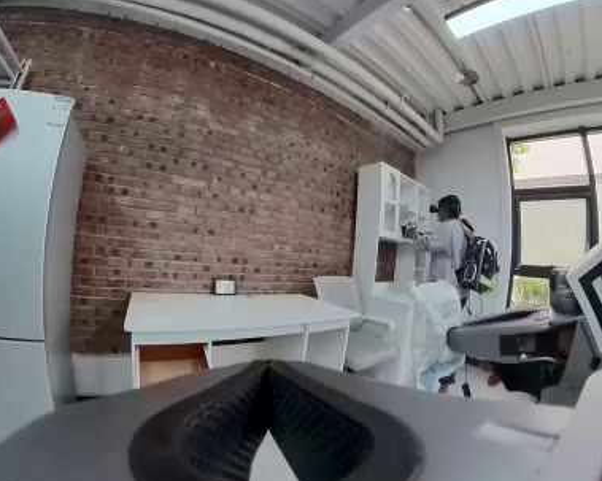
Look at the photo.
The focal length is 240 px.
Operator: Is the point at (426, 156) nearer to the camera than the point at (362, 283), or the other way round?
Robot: The point at (362, 283).
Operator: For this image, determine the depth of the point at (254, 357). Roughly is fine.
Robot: 1.5 metres.
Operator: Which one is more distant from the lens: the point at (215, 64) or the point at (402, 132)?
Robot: The point at (402, 132).
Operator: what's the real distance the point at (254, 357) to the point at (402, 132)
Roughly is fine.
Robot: 2.8 metres.
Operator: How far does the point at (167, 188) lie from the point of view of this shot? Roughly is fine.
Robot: 1.3 metres.
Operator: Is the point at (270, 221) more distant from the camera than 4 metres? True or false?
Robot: False.
